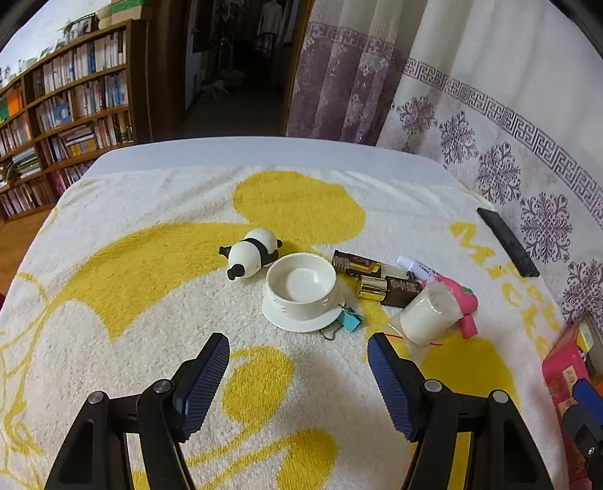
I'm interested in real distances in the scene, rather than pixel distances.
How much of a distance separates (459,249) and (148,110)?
1.652m

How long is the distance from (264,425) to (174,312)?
105 millimetres

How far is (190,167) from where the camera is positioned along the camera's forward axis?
1.061 ft

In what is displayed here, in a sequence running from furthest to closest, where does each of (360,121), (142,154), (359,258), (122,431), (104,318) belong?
(360,121) → (142,154) → (359,258) → (104,318) → (122,431)

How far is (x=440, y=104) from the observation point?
489 millimetres

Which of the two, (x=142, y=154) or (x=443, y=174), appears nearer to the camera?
(x=142, y=154)

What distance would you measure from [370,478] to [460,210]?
413 mm

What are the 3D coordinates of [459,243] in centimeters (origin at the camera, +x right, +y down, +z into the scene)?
(22.0, -0.8, 29.5)

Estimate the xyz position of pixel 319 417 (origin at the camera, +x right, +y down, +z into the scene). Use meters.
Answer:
(0.012, 0.107, 0.128)

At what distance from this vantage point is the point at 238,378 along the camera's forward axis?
139mm

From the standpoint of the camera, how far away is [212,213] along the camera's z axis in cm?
25.1

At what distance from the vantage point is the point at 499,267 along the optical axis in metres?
0.277

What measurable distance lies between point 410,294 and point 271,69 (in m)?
4.205

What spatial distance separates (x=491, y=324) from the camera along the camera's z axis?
20.1 centimetres

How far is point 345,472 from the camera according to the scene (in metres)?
0.100

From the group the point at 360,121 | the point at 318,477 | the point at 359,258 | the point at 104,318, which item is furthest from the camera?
the point at 360,121

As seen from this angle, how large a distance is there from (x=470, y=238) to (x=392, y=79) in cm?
44.6

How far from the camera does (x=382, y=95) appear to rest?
0.526 m

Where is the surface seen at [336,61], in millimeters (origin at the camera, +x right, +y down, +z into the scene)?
(89, -472, 502)

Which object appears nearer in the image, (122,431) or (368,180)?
(122,431)

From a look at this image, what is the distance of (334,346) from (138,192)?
0.290 metres

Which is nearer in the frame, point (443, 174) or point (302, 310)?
point (302, 310)

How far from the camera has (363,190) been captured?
337mm
